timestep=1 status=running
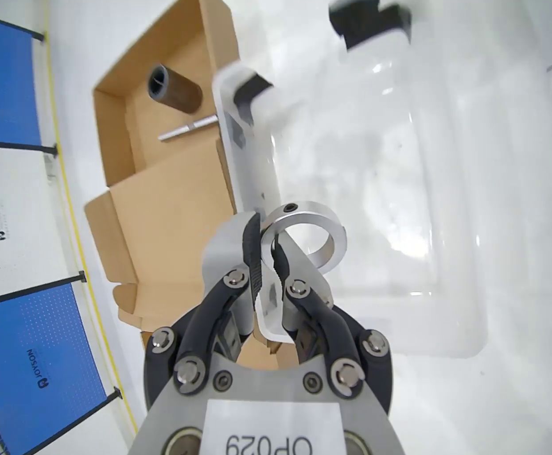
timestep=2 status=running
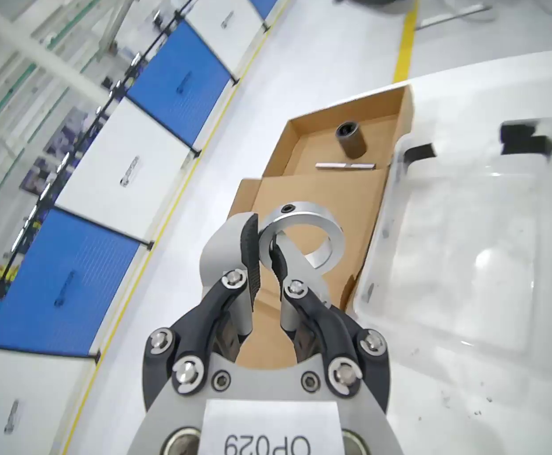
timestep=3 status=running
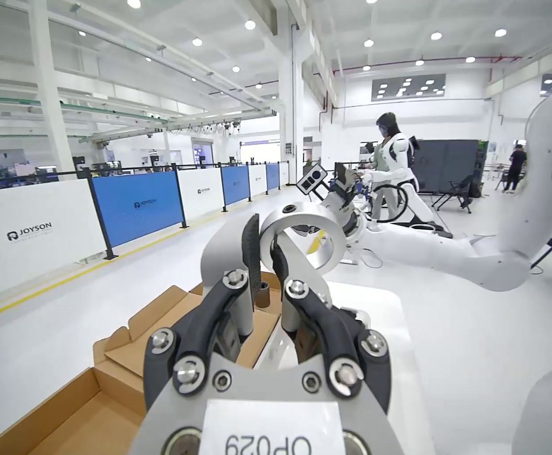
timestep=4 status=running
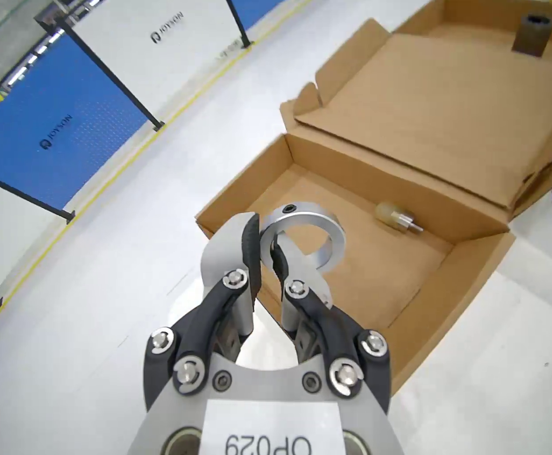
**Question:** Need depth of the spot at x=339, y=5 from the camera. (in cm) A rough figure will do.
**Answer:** around 219 centimetres

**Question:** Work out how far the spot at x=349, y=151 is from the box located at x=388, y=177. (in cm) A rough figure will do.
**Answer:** around 6 centimetres

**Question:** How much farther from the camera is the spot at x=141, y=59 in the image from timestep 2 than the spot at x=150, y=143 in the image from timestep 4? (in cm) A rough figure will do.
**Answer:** 34 centimetres

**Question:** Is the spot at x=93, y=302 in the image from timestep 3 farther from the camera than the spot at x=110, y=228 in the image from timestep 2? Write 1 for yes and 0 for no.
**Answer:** 0

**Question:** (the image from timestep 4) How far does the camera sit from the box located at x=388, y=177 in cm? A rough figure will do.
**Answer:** around 26 centimetres

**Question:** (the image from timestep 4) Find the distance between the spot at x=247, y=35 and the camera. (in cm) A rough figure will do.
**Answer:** around 249 centimetres

